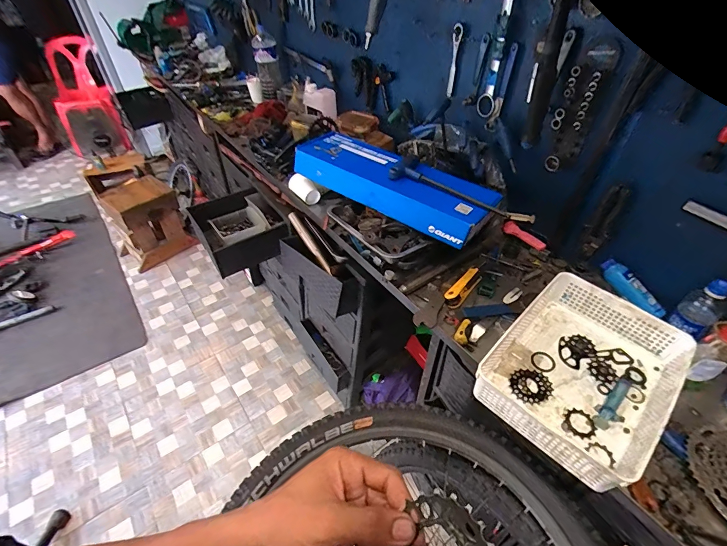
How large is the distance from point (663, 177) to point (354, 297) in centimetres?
74.5

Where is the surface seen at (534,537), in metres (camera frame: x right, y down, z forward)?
(0.307, 0.476, 0.662)

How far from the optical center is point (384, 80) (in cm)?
118.0

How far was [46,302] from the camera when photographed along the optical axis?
5.981ft

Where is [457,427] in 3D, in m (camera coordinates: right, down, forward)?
(0.191, 0.313, 0.748)

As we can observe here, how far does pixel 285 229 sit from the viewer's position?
1.230 meters

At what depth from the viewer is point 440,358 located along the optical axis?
85.9 cm

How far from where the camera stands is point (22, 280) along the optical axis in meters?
1.912

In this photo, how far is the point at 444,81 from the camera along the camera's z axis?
993 mm

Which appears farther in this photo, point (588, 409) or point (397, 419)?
point (397, 419)

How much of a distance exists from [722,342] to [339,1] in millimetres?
1318

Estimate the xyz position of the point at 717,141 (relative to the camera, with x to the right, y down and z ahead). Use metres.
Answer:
(0.576, -0.214, 0.598)

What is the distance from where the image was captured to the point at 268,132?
1359 mm

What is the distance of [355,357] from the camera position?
4.185 feet

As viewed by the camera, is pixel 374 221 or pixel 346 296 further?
pixel 346 296

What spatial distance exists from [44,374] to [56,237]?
35.18 inches

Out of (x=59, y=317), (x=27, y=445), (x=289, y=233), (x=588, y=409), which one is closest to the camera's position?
(x=588, y=409)

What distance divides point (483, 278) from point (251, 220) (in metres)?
0.933

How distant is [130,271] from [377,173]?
5.931 feet

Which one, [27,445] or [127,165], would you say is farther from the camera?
[127,165]

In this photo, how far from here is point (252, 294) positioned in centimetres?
197.1

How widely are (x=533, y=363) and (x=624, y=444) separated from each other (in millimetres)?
176

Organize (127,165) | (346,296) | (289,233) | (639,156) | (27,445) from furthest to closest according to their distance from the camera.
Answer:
1. (127,165)
2. (27,445)
3. (289,233)
4. (346,296)
5. (639,156)
